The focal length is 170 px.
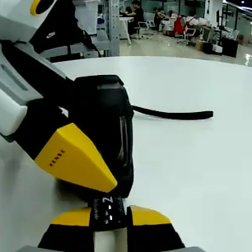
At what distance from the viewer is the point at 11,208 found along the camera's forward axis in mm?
120

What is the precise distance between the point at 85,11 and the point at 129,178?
116.9 cm

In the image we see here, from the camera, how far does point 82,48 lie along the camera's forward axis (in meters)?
0.913

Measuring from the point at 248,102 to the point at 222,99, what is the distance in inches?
2.81

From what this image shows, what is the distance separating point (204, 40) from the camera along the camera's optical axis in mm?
4026

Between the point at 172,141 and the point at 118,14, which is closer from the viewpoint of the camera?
the point at 172,141

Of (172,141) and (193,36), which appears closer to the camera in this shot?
(172,141)

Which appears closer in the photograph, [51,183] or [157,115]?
[51,183]

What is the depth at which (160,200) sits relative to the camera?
14.1 cm

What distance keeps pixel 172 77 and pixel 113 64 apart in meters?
0.155

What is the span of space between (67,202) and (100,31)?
132.4cm

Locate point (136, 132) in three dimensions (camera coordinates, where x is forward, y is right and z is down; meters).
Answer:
(0.212, 0.013, 0.009)

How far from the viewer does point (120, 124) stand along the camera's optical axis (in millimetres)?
112

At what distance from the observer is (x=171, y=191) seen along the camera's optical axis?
14.8 cm

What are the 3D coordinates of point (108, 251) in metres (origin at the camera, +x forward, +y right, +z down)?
(0.103, -0.011, 0.092)

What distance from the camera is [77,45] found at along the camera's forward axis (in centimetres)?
89.1

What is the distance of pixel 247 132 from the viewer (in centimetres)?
22.0
